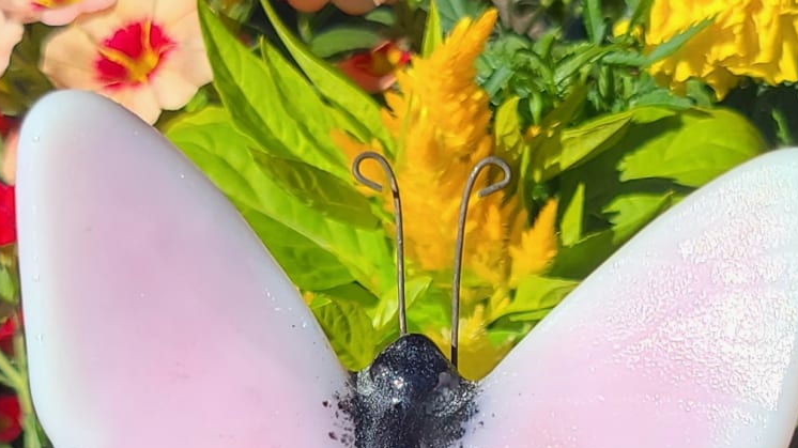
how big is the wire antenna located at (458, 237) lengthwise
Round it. 4 cm
